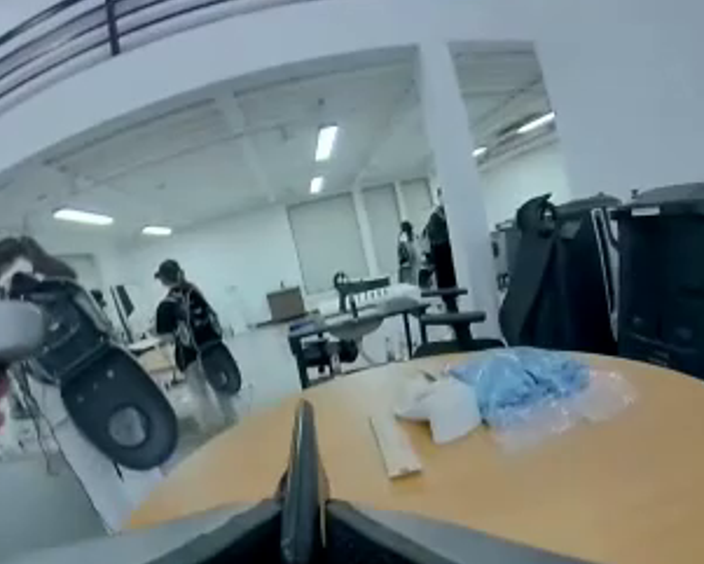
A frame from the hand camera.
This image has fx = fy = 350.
Which one is closer up, the point at x=609, y=324 or the point at x=391, y=106?
Options: the point at x=609, y=324 | the point at x=391, y=106
the point at x=609, y=324
The point at x=419, y=391 vs the point at x=459, y=239: is the first one nearer the camera?
Options: No | Yes
Yes
Tell me if the point at x=251, y=485 is nearer to the camera than 60 cm.
Options: Yes | No
Yes
